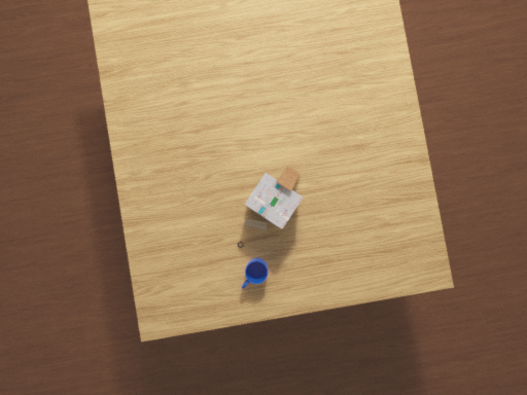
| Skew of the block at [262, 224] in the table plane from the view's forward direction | 80 deg |
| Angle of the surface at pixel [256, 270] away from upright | 90 deg |
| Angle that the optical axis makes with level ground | 88 deg |
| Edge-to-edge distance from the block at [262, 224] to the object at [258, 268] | 9 centimetres |
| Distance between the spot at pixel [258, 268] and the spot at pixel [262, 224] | 15 centimetres |
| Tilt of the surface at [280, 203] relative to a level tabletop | 0 deg |
